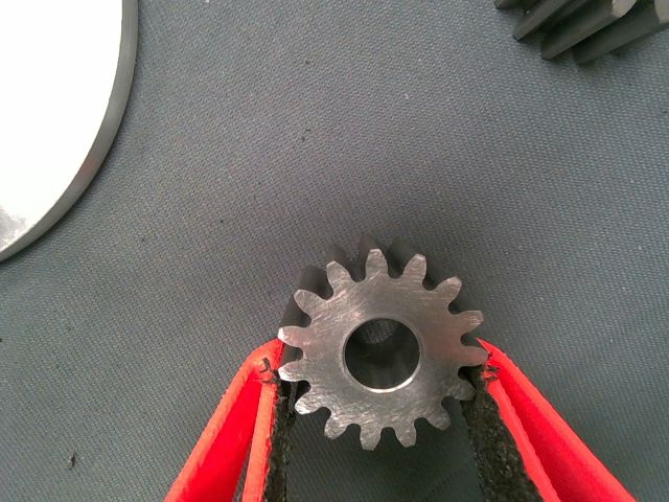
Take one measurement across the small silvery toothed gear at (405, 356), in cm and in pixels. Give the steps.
True size: about 3.9 cm
Edge pixels: (292, 309), (471, 384)
Apparent size = sqrt((471 - 292)^2 + (384 - 309)^2) = 194 px
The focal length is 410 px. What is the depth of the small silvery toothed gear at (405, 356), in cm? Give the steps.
Distance from the camera = focal length * true size / apparent size = 410 * 3.9 / 194 = 8.2 cm
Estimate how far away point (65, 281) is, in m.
0.10
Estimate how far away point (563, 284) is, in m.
0.10
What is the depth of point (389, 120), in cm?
9.7
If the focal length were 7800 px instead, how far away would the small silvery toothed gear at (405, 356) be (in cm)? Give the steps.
Distance from the camera = focal length * true size / apparent size = 7800 * 3.9 / 194 = 156.8 cm
